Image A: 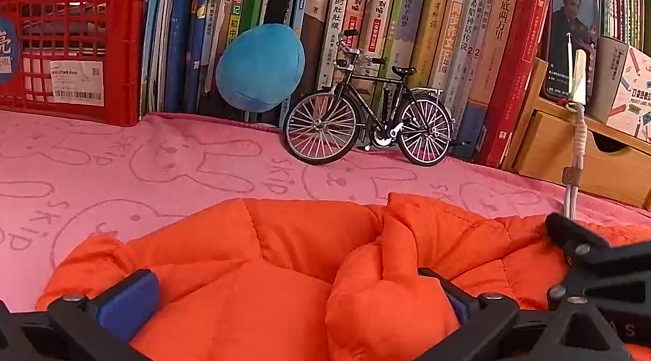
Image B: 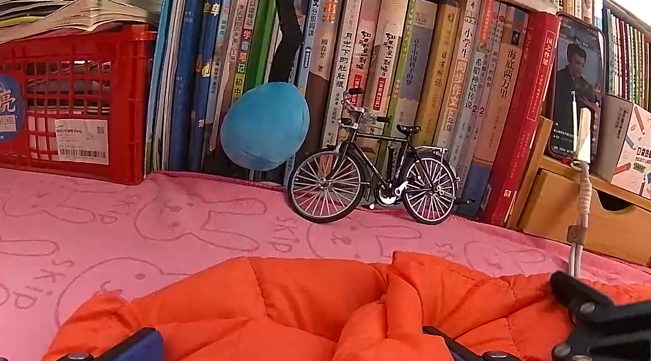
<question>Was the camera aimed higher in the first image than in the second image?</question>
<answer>No.</answer>
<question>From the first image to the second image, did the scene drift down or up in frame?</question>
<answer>Down.</answer>
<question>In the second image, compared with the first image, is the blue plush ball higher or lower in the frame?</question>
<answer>Lower.</answer>
